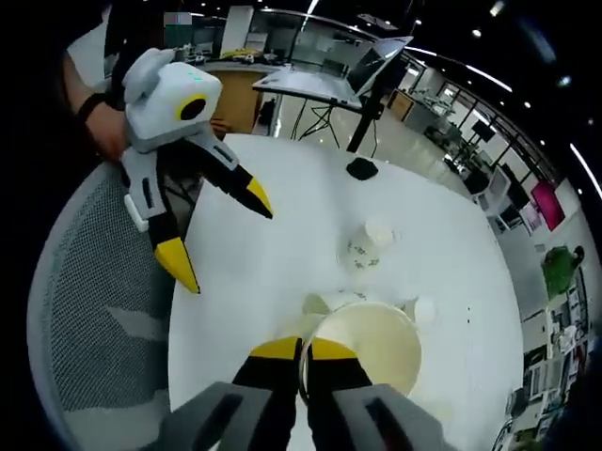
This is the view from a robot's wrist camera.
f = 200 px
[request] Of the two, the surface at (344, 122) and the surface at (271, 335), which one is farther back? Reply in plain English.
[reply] Between the surface at (344, 122) and the surface at (271, 335), the one lying at greater depth is the surface at (344, 122).
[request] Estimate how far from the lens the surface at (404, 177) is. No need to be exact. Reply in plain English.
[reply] The scene depth at the surface at (404, 177) is 0.55 meters.
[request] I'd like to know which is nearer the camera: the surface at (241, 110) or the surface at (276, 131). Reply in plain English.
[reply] Comparing the surface at (241, 110) and the surface at (276, 131), the smaller distance from the camera belongs to the surface at (241, 110).
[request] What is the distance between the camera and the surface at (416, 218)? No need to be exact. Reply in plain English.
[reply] The camera sees the surface at (416, 218) at a depth of 0.45 meters.
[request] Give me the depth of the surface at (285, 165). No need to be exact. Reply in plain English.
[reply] The surface at (285, 165) lies at roughly 0.42 meters from the camera.
